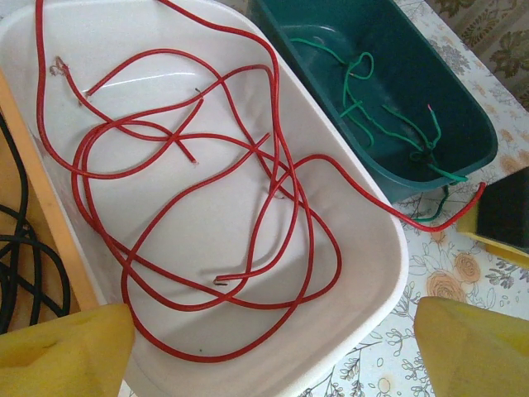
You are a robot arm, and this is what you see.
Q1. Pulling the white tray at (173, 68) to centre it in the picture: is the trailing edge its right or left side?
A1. Left.

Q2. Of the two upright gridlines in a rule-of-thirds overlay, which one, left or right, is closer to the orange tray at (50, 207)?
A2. Left.

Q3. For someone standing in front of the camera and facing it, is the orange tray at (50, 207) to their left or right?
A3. Right.

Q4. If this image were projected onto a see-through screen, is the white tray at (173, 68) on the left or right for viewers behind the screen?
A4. Right.

